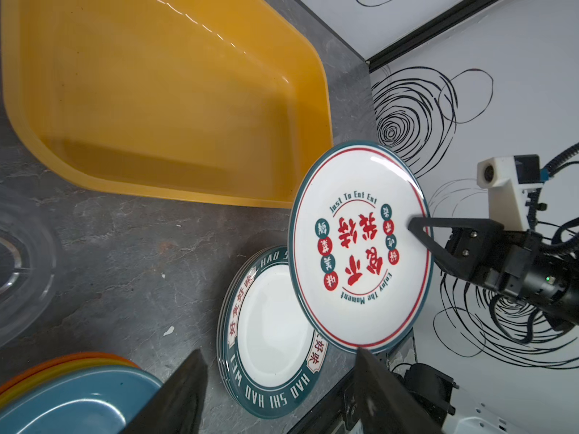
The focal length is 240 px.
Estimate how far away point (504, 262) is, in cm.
23.9
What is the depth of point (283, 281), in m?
0.363
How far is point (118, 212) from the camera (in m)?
0.234
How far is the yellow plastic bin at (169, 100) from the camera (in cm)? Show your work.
True size ≈ 36.5 cm
Edges: (5, 103), (328, 103)
Apparent size = 328 - 5 = 323 px
Distance = focal length * true size / apparent size = 240 * 36.5 / 323 = 27.1 cm
